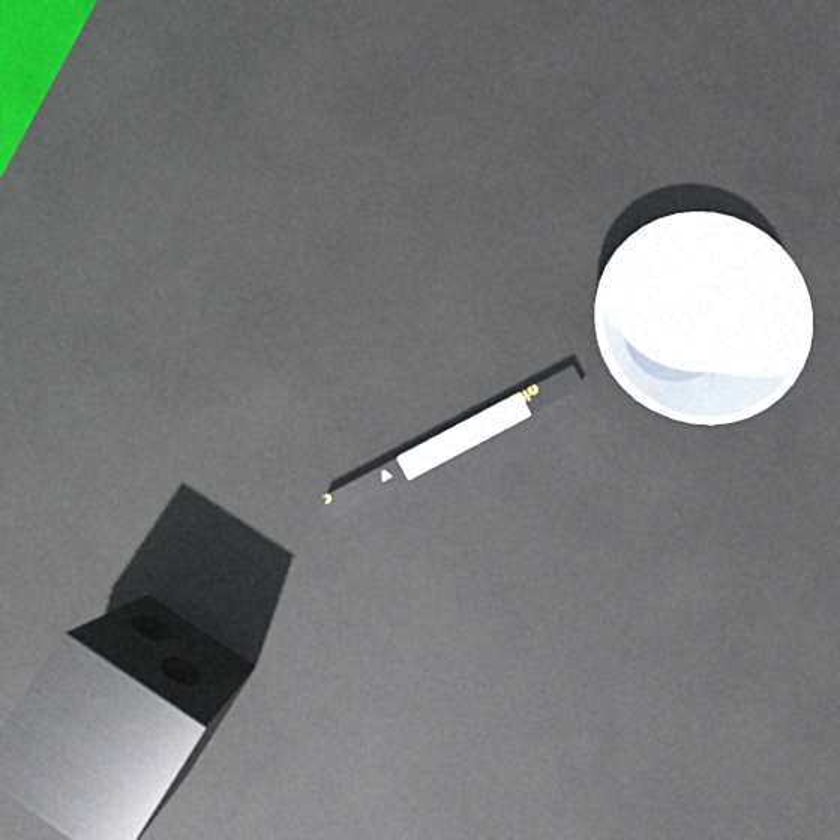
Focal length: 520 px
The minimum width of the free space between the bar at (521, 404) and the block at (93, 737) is 4 inches.
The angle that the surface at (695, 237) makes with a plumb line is 29°.
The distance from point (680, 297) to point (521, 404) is 4 inches.
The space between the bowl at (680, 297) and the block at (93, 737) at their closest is 10 inches.
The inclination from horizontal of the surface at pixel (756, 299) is 52°.
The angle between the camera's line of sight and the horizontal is 85°.
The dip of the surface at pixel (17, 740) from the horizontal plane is 0°.
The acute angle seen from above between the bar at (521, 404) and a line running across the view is 28°.
